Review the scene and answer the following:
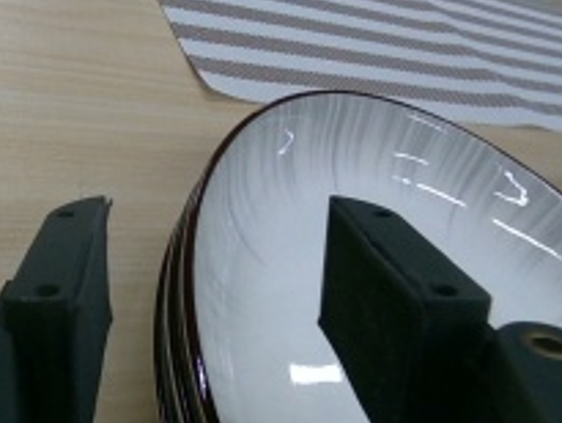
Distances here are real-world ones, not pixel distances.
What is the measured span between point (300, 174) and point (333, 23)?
7.05 inches

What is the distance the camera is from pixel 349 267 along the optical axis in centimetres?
9.4

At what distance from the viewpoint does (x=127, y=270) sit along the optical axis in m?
0.169

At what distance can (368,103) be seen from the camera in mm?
198

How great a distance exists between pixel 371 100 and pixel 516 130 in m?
0.203

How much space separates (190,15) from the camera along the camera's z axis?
0.890 ft

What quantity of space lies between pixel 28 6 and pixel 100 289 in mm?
172

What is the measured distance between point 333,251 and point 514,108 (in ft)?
1.076

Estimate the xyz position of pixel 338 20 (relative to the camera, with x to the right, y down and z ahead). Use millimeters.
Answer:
(31, -108, 347)

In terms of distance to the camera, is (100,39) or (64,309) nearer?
(64,309)

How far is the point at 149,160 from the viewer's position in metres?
0.200

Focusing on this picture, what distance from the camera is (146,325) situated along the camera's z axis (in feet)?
0.529

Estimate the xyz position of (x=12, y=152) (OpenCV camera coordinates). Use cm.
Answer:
(-8.2, -1.8, 17.1)

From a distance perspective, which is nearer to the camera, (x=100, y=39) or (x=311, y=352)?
(x=311, y=352)

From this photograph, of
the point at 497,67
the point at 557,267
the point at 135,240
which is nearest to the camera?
the point at 135,240

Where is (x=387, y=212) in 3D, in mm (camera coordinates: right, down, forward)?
(16, 0, 99)

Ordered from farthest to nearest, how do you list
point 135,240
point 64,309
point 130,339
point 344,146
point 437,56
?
point 437,56 > point 344,146 > point 135,240 > point 130,339 > point 64,309

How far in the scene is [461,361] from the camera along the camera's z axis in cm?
7.6

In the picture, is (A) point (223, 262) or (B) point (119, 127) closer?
(A) point (223, 262)

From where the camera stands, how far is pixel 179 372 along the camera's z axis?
108mm

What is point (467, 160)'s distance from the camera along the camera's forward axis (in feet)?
0.729

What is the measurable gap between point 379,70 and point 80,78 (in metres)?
0.178

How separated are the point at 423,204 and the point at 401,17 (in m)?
0.215
